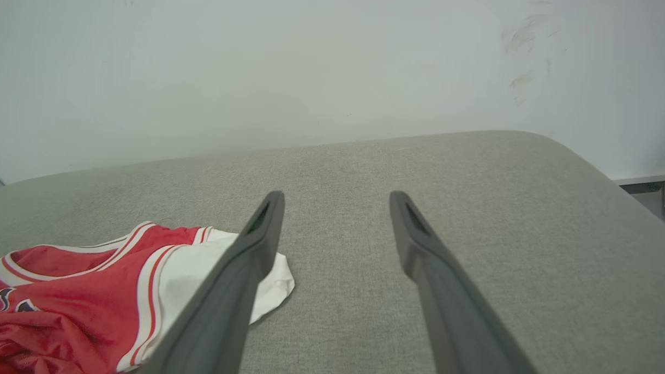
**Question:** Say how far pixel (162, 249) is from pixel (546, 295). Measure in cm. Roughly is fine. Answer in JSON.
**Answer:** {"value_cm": 33}

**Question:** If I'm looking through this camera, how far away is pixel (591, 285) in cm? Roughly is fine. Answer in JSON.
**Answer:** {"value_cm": 21}

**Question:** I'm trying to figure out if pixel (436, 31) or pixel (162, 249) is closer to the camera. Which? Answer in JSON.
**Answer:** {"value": "pixel (162, 249)"}

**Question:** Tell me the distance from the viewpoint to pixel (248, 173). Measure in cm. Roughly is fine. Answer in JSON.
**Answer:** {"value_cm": 39}

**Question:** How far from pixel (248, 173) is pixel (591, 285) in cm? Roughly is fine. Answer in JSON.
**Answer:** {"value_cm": 40}

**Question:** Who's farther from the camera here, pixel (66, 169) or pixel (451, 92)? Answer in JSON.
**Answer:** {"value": "pixel (66, 169)"}

